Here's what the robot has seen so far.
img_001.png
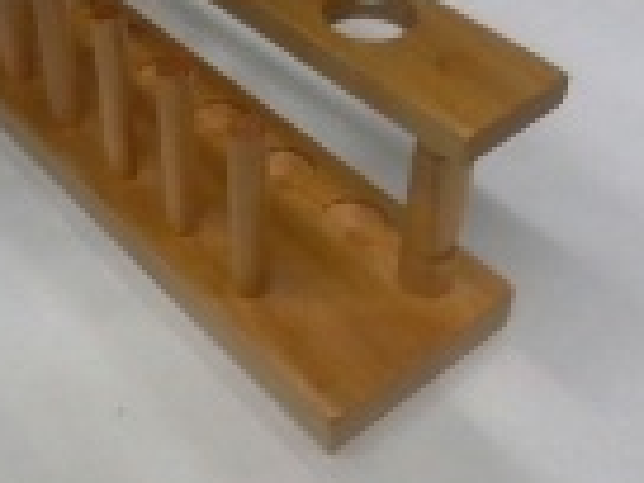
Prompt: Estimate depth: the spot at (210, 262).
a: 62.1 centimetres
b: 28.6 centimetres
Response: b

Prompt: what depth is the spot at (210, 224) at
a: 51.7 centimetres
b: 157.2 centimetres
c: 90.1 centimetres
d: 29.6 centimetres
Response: d

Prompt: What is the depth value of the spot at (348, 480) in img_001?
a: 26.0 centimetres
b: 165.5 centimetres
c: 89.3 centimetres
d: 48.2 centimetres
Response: a

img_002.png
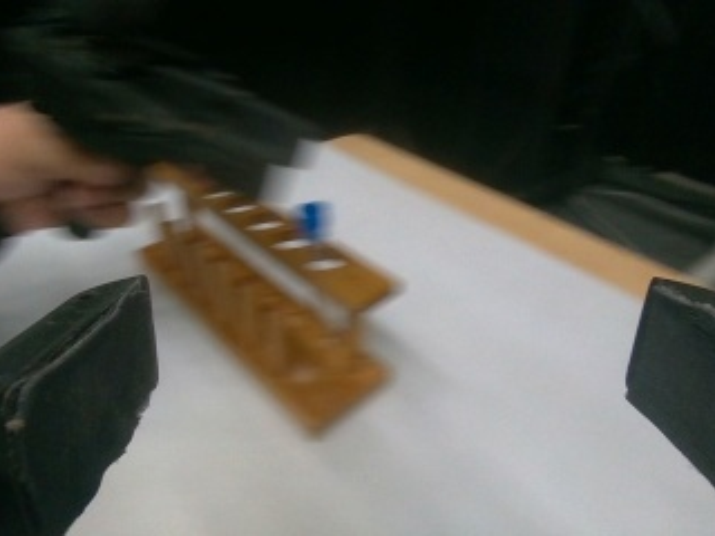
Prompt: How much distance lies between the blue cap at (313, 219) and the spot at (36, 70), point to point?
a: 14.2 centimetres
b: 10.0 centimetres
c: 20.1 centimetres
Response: a

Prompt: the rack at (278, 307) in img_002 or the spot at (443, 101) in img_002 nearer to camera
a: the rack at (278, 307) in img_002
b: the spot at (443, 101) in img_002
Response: a

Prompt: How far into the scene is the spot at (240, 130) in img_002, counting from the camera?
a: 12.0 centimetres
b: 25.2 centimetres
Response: b

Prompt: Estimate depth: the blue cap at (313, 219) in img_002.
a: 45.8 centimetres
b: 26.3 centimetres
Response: b

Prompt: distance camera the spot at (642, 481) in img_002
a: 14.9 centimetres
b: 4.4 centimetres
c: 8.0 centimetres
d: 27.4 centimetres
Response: d

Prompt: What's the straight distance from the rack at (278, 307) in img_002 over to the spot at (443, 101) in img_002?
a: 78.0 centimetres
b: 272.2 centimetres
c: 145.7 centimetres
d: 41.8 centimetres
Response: c

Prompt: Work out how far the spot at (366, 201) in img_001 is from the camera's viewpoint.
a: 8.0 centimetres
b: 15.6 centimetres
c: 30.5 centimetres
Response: c

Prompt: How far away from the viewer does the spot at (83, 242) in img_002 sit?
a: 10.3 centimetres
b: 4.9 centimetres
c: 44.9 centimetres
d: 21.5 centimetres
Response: c

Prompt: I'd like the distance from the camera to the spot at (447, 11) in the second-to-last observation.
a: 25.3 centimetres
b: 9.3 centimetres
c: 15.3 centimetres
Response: a

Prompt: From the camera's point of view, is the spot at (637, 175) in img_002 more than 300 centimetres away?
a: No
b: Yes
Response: a

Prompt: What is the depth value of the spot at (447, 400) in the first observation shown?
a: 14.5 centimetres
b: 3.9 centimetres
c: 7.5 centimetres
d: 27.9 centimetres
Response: d

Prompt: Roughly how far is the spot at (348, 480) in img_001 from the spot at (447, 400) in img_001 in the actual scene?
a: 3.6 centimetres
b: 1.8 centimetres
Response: a

